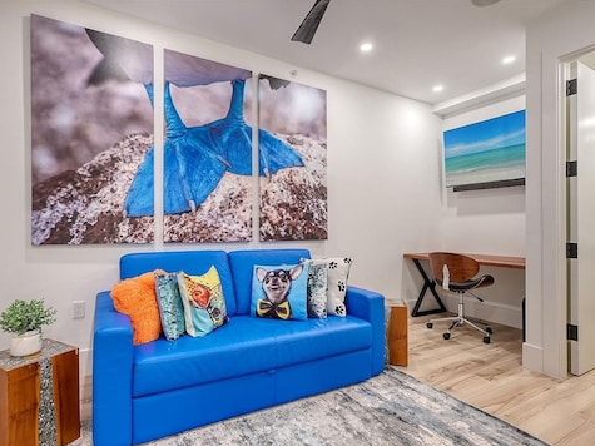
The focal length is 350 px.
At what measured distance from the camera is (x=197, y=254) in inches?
100

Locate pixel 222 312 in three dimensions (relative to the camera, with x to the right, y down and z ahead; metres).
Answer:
(-0.48, 0.57, 2.25)

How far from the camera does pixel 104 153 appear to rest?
244 centimetres

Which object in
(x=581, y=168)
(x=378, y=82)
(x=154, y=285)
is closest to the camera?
(x=154, y=285)

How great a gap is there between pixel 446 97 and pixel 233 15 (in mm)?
2757

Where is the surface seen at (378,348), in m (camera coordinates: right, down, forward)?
(0.58, 0.89, 2.47)

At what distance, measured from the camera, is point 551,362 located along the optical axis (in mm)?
2494

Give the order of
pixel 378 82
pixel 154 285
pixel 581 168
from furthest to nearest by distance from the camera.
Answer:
pixel 378 82 > pixel 581 168 > pixel 154 285

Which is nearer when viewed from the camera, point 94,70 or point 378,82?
point 94,70

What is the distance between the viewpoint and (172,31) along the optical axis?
272 centimetres

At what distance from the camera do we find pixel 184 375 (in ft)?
5.80

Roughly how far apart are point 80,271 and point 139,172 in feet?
2.59

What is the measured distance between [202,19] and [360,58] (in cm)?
142

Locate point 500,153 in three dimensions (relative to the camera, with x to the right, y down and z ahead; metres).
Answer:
(2.17, -0.74, 3.75)

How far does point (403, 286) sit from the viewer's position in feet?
13.4

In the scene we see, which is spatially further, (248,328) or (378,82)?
(378,82)

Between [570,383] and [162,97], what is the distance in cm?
354

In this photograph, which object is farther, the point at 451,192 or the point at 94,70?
the point at 451,192

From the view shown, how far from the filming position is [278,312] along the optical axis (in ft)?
7.90

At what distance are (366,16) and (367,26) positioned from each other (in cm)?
14

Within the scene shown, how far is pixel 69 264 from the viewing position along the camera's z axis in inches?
93.1

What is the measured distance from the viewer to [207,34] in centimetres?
281

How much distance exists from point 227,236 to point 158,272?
818 millimetres
